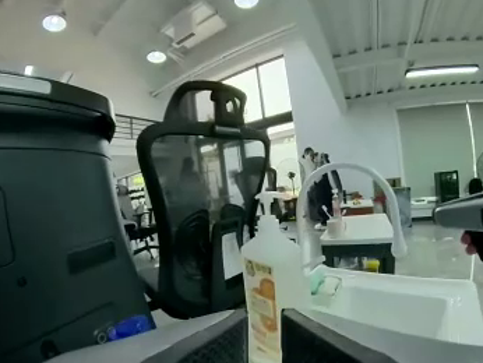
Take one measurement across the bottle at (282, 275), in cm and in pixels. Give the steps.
Actual size ≈ 10.5 cm
Endpoints: (245, 279), (305, 274)
Size in the image = √((305 - 245)² + (279 - 274)²) = 60 px
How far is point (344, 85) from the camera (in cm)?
369.0
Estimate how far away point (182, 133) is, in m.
0.580
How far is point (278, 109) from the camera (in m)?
5.447
